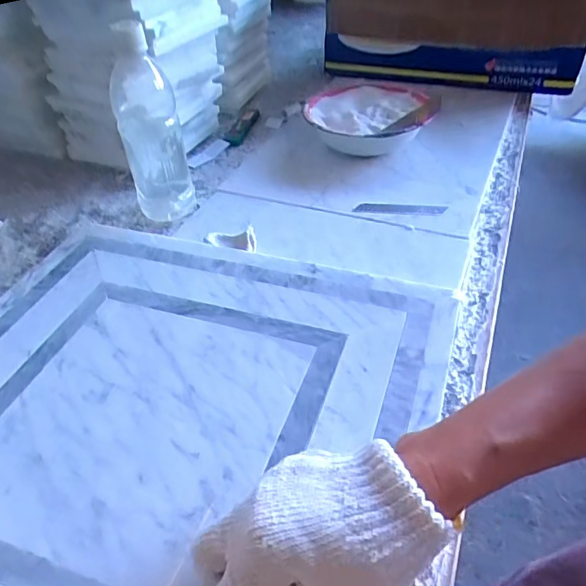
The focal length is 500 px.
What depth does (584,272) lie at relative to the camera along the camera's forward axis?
5.258 ft

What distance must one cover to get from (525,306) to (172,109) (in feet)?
4.461

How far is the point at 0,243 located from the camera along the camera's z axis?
0.565 m

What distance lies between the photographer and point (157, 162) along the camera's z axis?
0.541 m

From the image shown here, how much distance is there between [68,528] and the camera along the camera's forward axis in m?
0.302

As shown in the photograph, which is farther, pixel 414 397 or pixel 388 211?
pixel 388 211

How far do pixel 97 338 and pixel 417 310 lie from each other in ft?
0.889

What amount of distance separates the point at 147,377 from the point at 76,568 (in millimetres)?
136

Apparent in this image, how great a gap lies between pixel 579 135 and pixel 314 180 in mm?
1676

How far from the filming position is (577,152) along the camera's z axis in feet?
5.876

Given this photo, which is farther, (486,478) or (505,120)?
(505,120)

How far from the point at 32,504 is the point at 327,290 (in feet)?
0.893

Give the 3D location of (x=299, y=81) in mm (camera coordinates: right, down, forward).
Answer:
(12, -381, 899)

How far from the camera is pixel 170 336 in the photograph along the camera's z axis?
0.416 metres

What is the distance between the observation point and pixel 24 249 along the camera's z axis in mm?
554

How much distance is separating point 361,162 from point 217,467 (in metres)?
0.452

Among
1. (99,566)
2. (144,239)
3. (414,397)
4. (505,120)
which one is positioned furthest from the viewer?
(505,120)

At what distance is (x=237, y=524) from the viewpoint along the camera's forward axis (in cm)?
24.2

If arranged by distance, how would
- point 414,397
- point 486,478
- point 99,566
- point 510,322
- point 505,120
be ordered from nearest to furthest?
point 486,478, point 99,566, point 414,397, point 505,120, point 510,322

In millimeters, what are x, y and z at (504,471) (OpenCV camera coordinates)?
(103, 87, 243)

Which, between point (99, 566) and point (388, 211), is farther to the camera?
point (388, 211)

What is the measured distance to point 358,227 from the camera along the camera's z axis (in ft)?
1.792

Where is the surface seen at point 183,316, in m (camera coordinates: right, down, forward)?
(-0.095, 0.020, 0.431)
